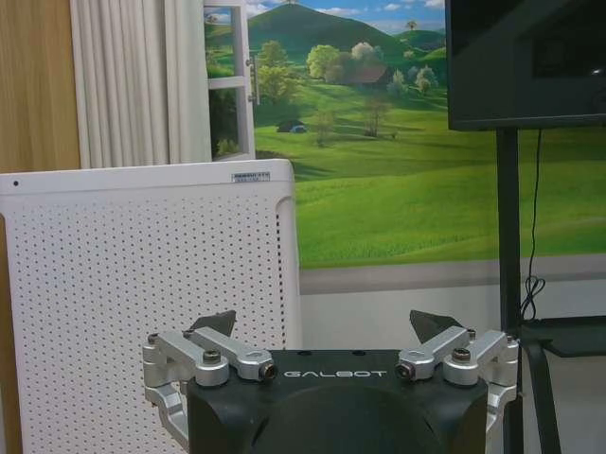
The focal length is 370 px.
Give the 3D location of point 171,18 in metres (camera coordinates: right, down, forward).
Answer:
(-0.378, -0.614, 1.059)

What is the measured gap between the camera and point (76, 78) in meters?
1.053

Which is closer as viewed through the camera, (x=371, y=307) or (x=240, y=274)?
(x=240, y=274)

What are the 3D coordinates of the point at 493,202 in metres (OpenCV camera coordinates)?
(0.613, -0.095, 1.196)

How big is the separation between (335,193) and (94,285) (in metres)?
0.748

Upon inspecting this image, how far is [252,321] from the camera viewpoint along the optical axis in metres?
0.702

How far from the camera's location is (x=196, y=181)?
691 millimetres

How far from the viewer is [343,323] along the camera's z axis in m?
1.234

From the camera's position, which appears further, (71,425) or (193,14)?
(193,14)

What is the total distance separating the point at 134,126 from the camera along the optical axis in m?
1.063

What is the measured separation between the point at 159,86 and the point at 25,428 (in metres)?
0.881

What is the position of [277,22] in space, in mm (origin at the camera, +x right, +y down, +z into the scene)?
(-83, -676, 1189)

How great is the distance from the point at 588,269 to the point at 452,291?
44.5 cm

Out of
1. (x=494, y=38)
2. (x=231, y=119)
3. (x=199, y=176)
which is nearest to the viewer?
(x=199, y=176)

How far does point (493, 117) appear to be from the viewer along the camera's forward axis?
0.926m

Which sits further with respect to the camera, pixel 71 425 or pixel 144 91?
pixel 144 91

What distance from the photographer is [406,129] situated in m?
1.193

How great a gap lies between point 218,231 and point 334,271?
0.605 meters

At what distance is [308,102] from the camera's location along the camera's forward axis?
1199mm

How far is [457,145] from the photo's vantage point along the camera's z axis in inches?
46.86

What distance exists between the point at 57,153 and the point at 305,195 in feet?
2.301

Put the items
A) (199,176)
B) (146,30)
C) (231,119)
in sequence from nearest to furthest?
1. (199,176)
2. (146,30)
3. (231,119)

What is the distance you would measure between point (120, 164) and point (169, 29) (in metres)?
0.411
